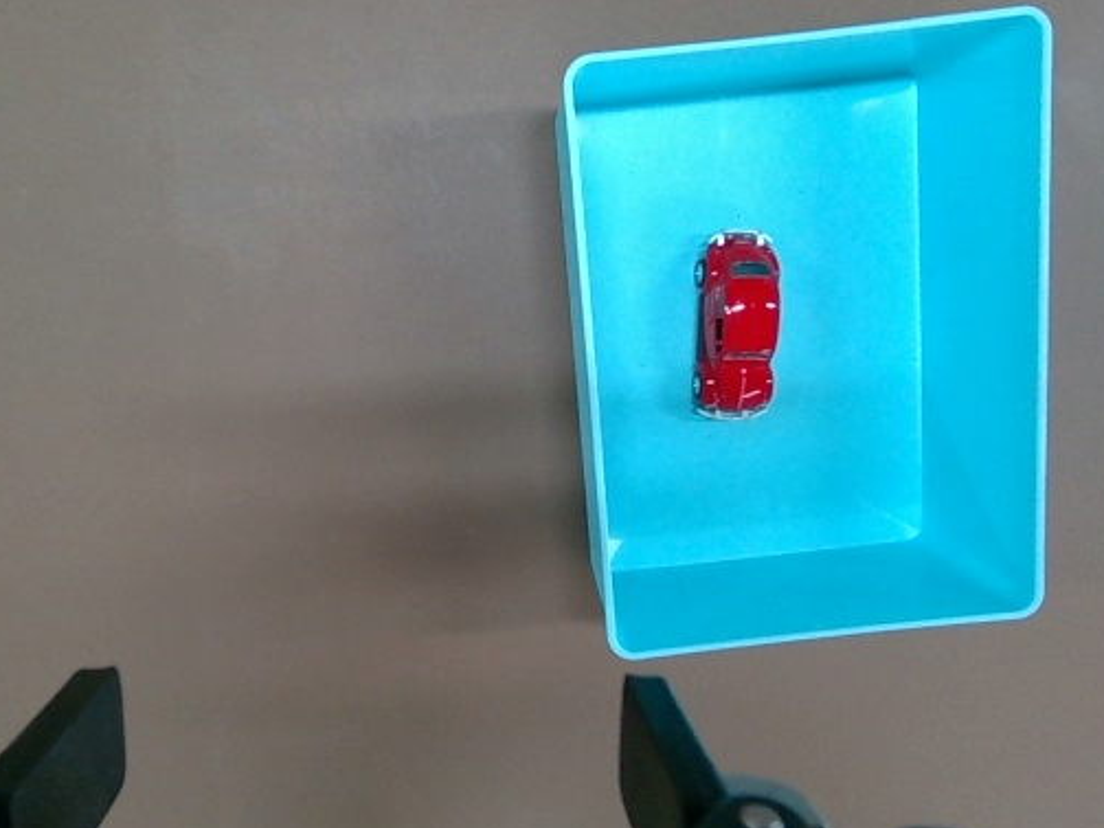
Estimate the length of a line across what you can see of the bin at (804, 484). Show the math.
Physical size: about 24.1 cm
Edge pixels: (576, 352), (1044, 315)
Size in pixels = sqrt((1044 - 576)^2 + (352 - 315)^2) = 469 px
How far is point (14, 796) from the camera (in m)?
0.113
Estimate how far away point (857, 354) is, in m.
0.539
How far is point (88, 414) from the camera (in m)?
0.547
